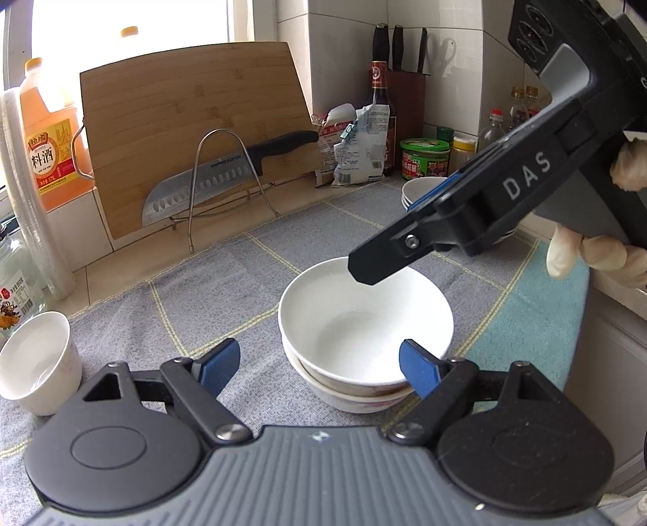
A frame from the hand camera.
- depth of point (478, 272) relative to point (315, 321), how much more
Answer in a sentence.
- Relative to point (315, 321), point (478, 272) is further back by 4.4 inches.
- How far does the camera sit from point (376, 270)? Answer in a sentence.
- Point (376, 270) lies at roughly 5.3 inches from the camera.
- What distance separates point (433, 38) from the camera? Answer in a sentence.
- Looking through the camera, point (433, 38) is about 19.2 inches away.
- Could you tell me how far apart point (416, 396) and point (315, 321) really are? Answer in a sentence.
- From point (416, 396) to point (315, 321) it is 3.8 inches.
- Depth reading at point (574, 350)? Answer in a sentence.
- The camera's distance to point (574, 350) comes out to 8.5 inches.
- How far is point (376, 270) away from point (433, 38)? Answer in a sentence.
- A straight line from point (376, 270) to point (433, 38) would be 26.3 inches long.
